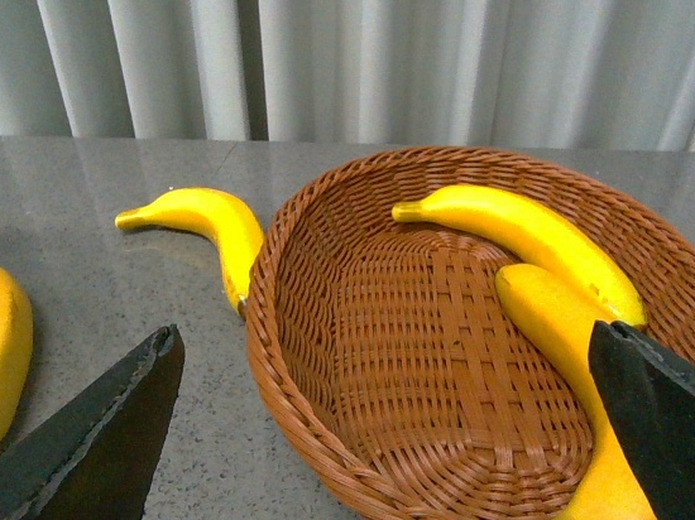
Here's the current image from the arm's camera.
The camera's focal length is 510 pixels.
(1) Tell me how to nudge the arm so it's aiming right at the oval brown wicker basket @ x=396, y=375. Report lengths in centimetres. Round it. Answer in JSON. Count right and up as positive.
Solution: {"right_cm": 3, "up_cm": -15}
(2) How far should the end effector advance along its axis to be level with the oval brown wicker basket? Report lengths in centimetres. Round it. Answer in JSON.
Solution: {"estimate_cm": 13}
